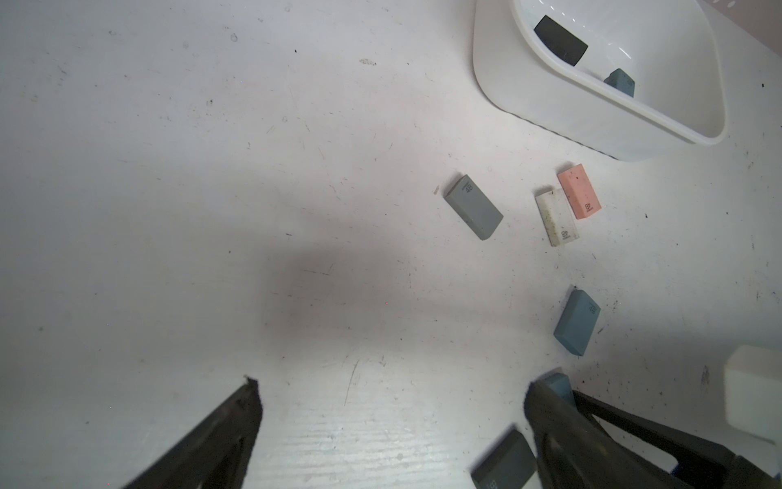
Query: Answer true or false: in the wrist camera view, the gripper is to the right of the grey eraser at 465,197.
Result: false
Query: To move the blue eraser at 582,311 to the centre of the picture, should it be slid left or right?
Result: left
